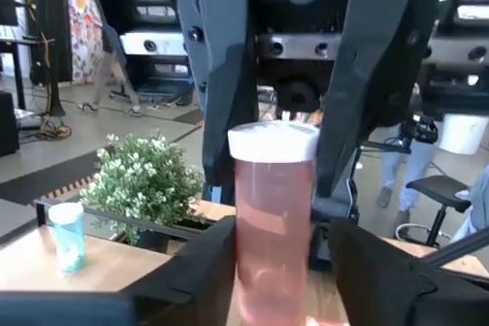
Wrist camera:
Give the distance from the end effector fingertips to the pink bottle located at (273, 233). Report lengths in inches. Reply in plain English.
Distance from the claw tips to the pink bottle located at (273, 233) is estimated at 0.6 in.
